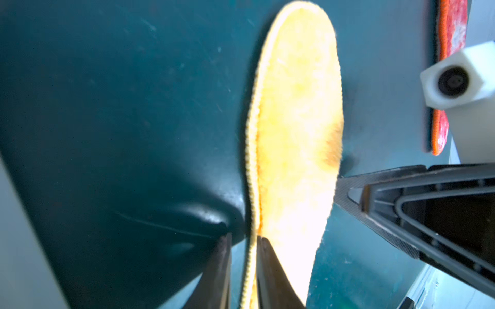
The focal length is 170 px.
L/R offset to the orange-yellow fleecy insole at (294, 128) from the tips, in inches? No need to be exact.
right: 1 in

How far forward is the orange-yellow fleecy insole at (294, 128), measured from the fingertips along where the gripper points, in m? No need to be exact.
0.03 m

